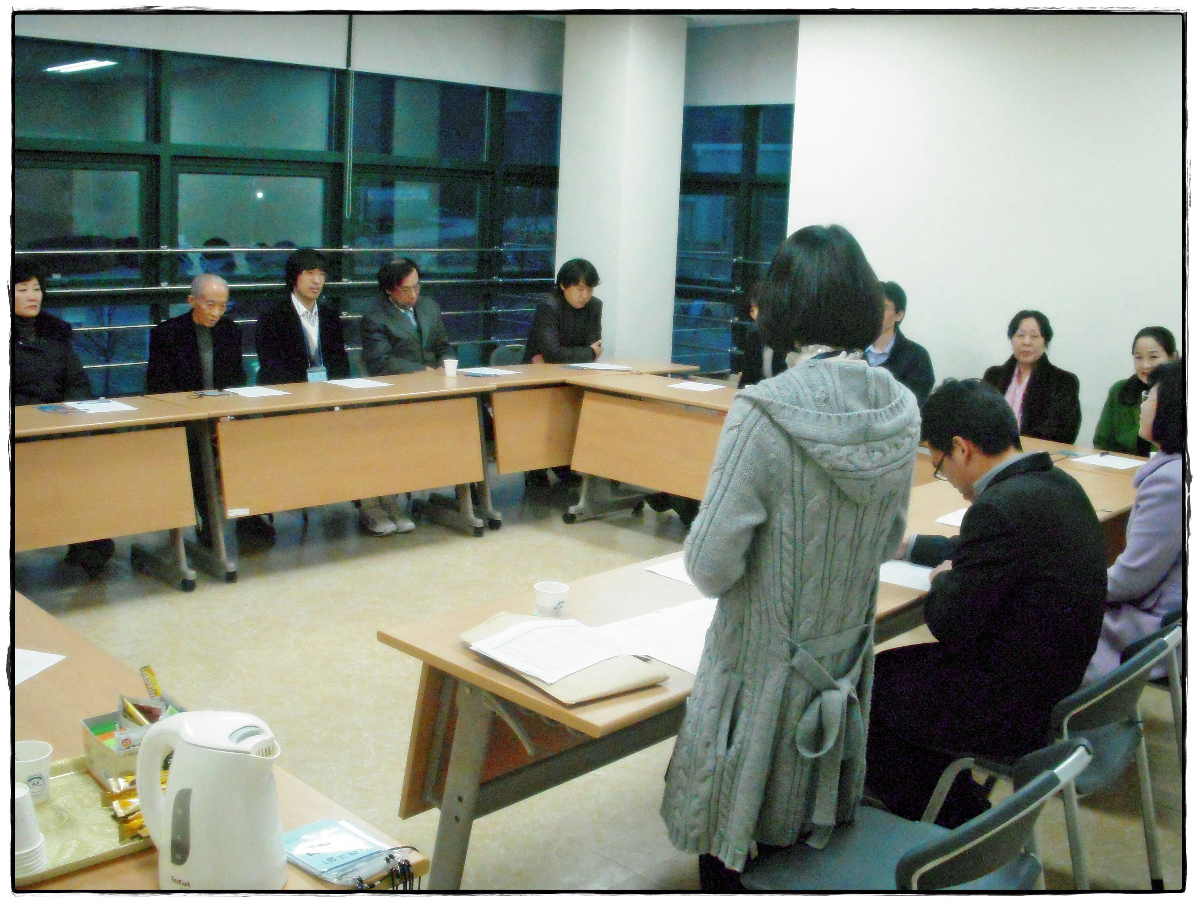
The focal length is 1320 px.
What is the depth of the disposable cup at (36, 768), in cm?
191.5
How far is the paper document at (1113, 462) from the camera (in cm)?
485.3
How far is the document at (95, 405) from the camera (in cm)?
530.2
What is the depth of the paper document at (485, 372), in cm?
698.4
